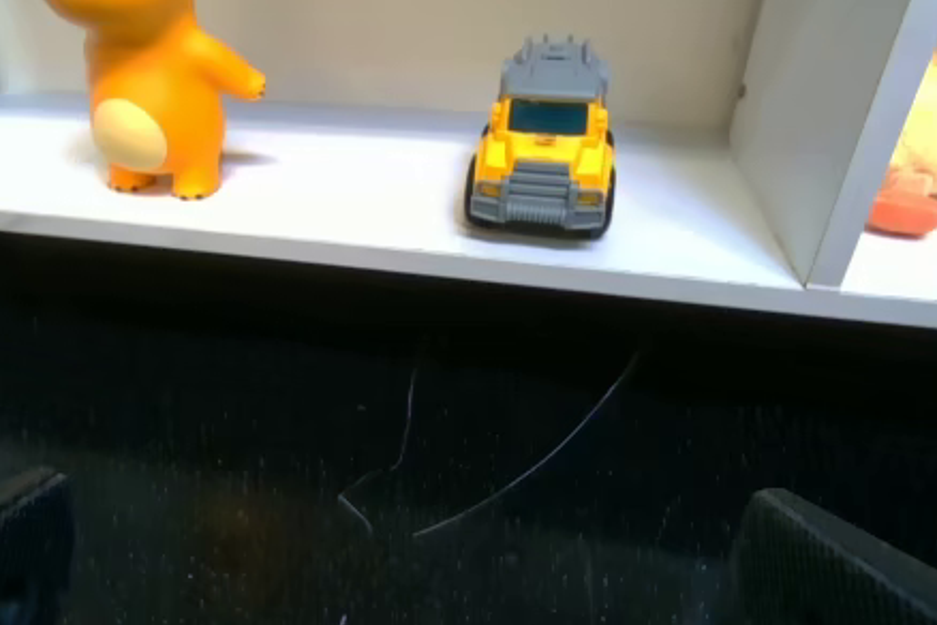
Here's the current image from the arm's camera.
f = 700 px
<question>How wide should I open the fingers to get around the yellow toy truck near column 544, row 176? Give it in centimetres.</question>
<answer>Width-wise, the yellow toy truck near column 544, row 176 comes in at 5.2 cm.</answer>
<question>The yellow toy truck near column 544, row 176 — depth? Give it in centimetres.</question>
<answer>In camera coordinates, the yellow toy truck near column 544, row 176 has a depth of 28.0 cm.</answer>
